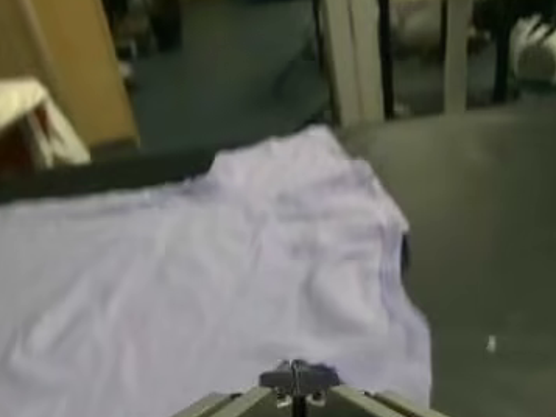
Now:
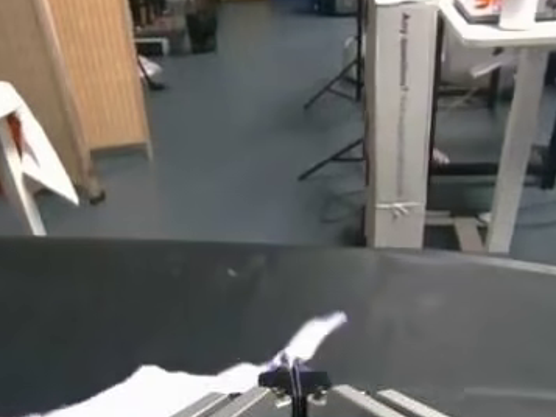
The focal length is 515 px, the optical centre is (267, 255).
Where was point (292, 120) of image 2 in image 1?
[264, 98]
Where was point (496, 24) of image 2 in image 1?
out of view
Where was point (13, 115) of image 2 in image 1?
[40, 107]
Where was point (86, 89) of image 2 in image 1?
[74, 92]
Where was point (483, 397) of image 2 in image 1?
[403, 172]
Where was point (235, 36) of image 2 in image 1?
[199, 30]
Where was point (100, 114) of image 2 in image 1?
[93, 113]
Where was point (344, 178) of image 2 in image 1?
hidden
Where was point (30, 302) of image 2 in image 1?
[128, 183]
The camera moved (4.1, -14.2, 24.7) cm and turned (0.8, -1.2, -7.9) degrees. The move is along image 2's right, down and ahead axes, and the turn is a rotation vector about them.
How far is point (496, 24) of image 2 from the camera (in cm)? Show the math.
In image 1: out of view, so can't triangulate
Depth: about 106.1 cm
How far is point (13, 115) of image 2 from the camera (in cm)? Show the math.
In image 1: (40, 107)
Lens distortion: small
With the camera's turn undone = (40, 107) rotated by (-0.8, 1.2, 7.9) degrees = (75, 87)
Parallax in x = 75 - 13 = 62 px
Pixels from centre = 75 - 267 = -192 px
Depth = (focal length * move right - pixels from centre * move ahead) / parallax = (515 * 4.1 - (-192) * 24.7) / 62 = (2111.5 - (-4742.4)) / 62 = 6853.9 / 62 = 110.5 cm
